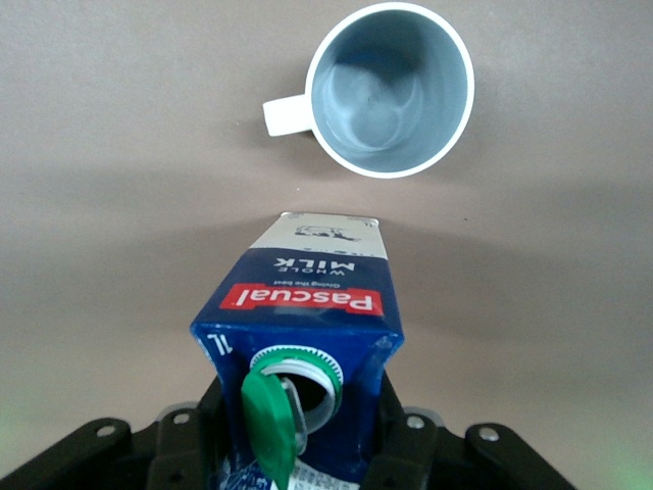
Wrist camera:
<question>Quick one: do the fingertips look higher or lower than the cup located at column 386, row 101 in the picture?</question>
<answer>The fingertips are lower in the picture.</answer>
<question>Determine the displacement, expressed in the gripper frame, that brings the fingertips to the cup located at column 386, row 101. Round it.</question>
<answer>It's 5cm right, 16cm up and 13cm forward in the gripper's frame.</answer>
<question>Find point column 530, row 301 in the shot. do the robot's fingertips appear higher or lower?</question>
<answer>In the shot, the robot's fingertips appear lower than point column 530, row 301.</answer>
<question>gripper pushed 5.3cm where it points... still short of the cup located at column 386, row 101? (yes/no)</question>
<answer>Yes</answer>
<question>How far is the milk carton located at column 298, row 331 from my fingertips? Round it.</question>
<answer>It measures 6cm.</answer>
